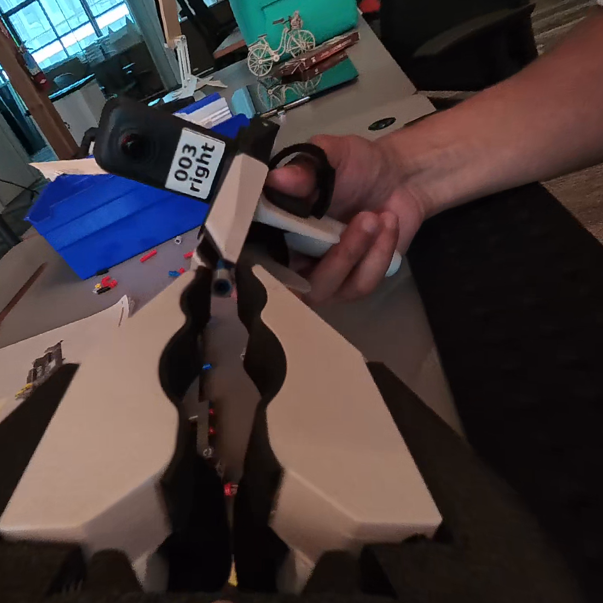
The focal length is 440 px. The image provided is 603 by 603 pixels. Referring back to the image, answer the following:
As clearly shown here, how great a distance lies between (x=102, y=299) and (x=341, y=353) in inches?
17.62

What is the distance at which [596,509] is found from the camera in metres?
0.172

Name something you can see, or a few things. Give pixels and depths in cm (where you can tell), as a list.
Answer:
- small blue pin (222, 265)
- blue bin (113, 219): 50.5 cm

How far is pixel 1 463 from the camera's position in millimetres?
65

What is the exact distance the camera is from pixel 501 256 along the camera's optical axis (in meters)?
0.298

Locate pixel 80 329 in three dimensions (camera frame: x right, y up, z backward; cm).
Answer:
(-23.5, -3.0, -43.2)

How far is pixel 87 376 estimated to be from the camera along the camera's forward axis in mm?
85

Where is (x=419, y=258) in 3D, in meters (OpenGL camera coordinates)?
(0.080, 0.029, -0.336)

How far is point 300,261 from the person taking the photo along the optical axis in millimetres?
266

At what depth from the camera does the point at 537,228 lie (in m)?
0.311

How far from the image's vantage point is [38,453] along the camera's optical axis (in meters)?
0.068

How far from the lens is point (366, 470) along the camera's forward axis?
7.4 centimetres

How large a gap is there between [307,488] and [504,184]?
1.083 ft

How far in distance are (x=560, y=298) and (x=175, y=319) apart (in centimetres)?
22.3

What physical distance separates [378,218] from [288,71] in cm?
96.1
